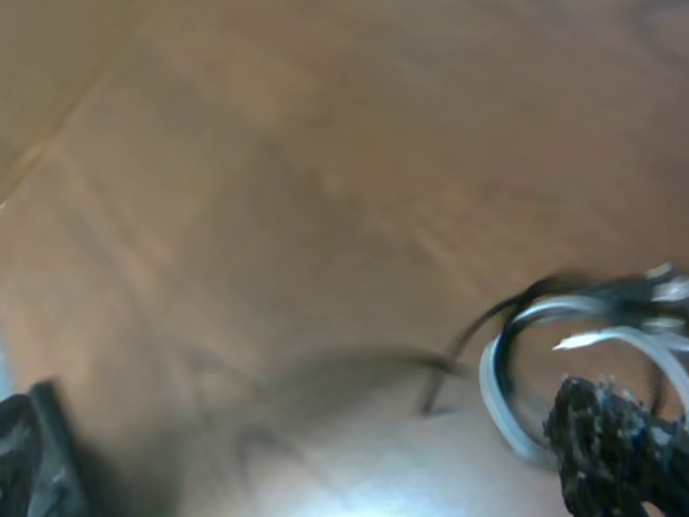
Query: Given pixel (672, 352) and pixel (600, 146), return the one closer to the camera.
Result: pixel (672, 352)
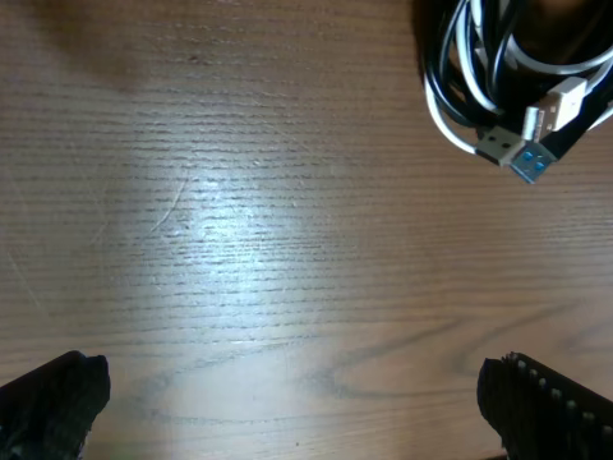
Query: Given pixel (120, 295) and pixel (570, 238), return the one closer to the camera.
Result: pixel (120, 295)
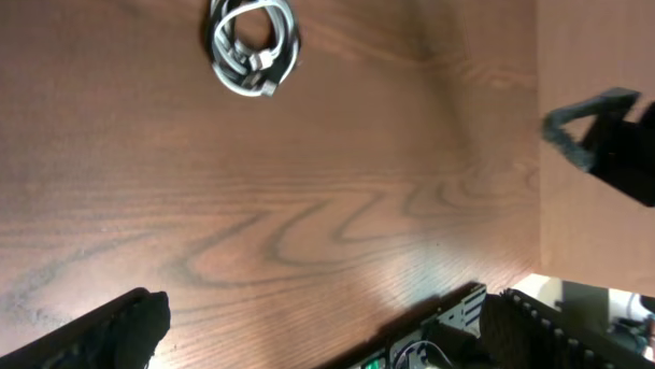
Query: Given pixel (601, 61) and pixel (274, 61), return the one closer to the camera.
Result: pixel (274, 61)
